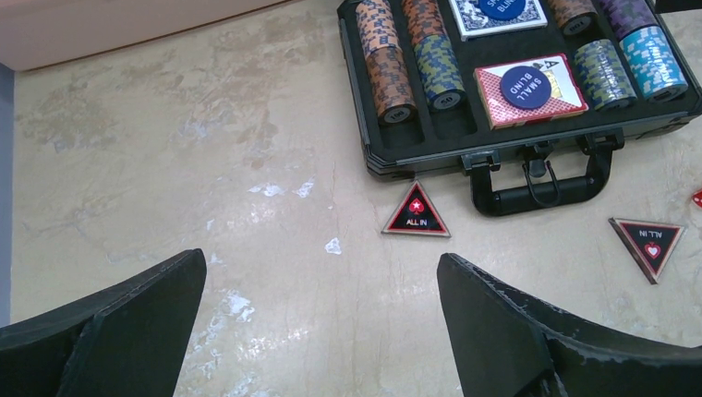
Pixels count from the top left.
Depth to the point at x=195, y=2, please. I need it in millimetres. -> 458 millimetres
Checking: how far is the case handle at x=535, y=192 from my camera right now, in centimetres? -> 39.3 centimetres
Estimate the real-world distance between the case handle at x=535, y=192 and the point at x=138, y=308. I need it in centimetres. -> 37.8 centimetres
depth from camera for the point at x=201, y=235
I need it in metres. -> 0.416 metres
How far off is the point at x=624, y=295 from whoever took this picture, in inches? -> 15.1 inches
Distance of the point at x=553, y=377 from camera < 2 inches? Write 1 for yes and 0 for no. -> 0
